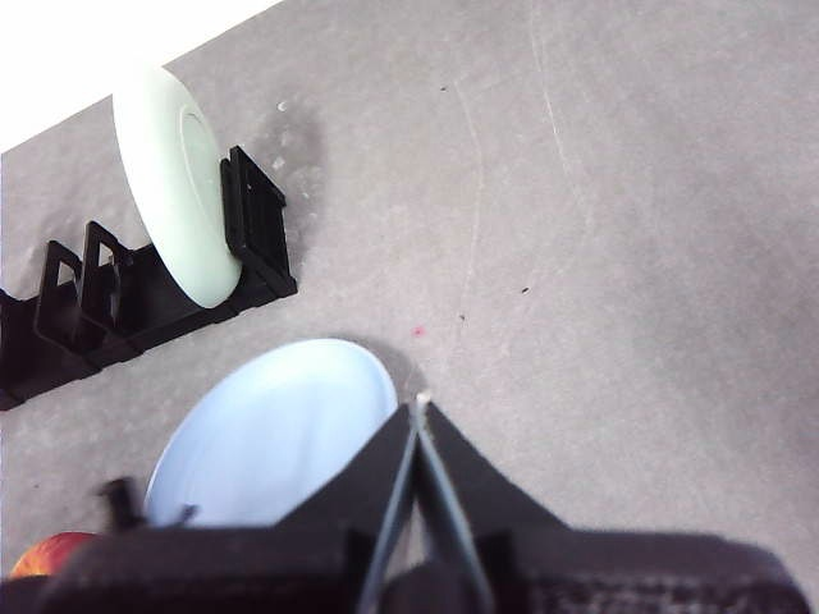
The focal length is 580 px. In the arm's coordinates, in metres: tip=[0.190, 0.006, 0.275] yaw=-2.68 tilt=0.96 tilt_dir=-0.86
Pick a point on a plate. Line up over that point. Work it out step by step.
Plate: pixel (269, 441)
Going straight down, the gripper lands at: (557, 566)
Offset right in the picture: about -0.214 m
Offset up in the picture: about 0.097 m
Picture right, in the arm's axes = (cos(yaw), sin(yaw)) = (cos(-2.68), sin(-2.68)) = (-0.895, -0.445)
Picture up, in the arm's axes = (-sin(yaw), cos(yaw)) = (0.445, -0.895)
Move = offset right * picture right + offset up * picture up = -0.214 * (-0.895, -0.445) + 0.097 * (0.445, -0.895) = (0.235, 0.008) m
New position = tip + move = (0.190, 0.006) + (0.235, 0.008) = (0.425, 0.014) m
Distance to move = sqrt(0.235^2 + 0.008^2) = 0.235 m
Already lined up (within 0.02 m)? 0.235 >= 0.02, so no
